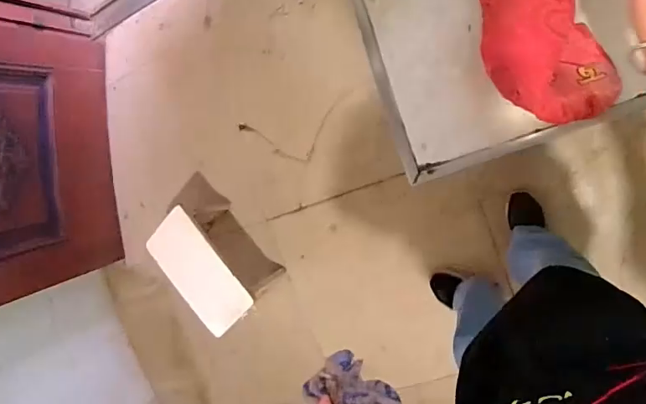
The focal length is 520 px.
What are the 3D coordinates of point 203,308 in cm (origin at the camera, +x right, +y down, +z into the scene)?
(-33.0, 27.9, 134.1)

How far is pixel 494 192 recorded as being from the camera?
1308mm

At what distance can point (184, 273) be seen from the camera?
4.394 feet

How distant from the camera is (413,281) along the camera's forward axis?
4.591 feet

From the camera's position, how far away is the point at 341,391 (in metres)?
0.611

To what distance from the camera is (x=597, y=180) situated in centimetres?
124.3

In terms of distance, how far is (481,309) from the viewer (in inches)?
42.67

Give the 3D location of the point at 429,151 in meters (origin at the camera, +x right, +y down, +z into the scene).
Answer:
(0.125, -0.059, 0.598)

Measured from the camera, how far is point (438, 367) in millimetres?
1399

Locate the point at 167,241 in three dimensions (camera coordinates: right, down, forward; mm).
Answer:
(-422, 107, 1341)

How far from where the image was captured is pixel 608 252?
1.260m

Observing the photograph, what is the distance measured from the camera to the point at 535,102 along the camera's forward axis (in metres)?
0.528
